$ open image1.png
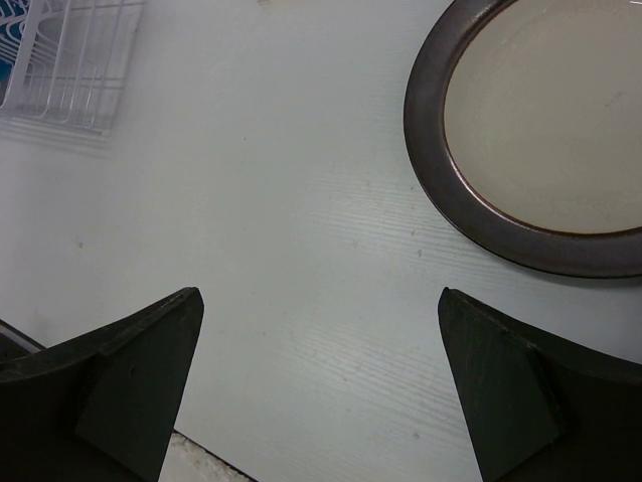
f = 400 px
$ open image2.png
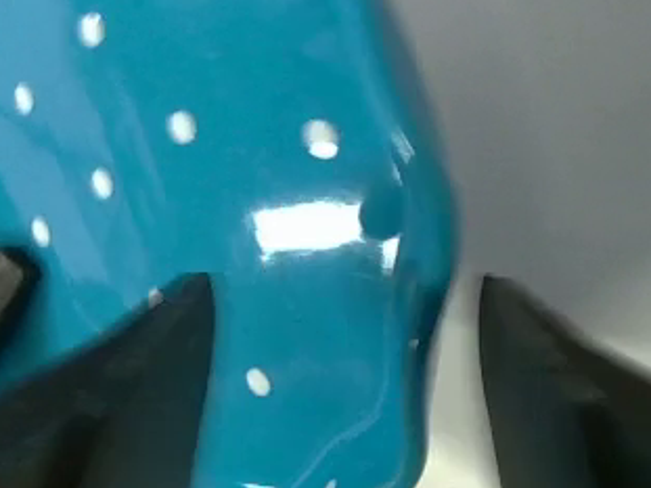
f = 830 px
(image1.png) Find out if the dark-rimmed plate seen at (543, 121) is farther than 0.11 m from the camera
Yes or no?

yes

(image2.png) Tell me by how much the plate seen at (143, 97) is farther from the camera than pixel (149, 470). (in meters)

The plate seen at (143, 97) is 0.07 m farther back.

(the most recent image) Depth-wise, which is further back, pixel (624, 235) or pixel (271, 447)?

That would be pixel (624, 235).

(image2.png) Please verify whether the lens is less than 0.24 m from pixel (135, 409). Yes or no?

yes

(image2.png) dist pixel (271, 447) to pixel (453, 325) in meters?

I get 0.11 m.

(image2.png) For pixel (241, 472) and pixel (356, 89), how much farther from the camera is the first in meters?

0.05 m, approximately.

